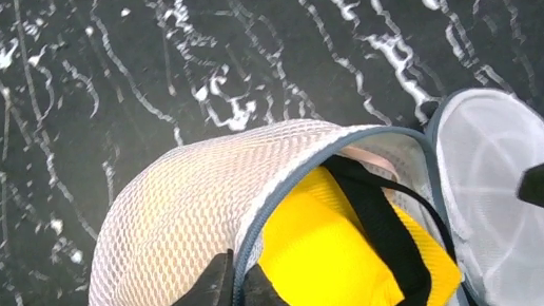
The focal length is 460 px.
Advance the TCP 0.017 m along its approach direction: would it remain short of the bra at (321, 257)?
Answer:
Yes
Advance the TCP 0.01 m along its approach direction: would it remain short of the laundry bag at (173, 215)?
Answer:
Yes
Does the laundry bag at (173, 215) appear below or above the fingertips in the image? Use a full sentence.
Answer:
In the image, the laundry bag at (173, 215) is above the fingertips.
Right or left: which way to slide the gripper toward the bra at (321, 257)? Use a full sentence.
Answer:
Measured against the claw, the bra at (321, 257) lies right.
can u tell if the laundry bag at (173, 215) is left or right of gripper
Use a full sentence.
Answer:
The lateral correction needed for the laundry bag at (173, 215) is to the left.
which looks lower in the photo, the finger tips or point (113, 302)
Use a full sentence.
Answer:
In the photo, point (113, 302) appears lower than the finger tips.
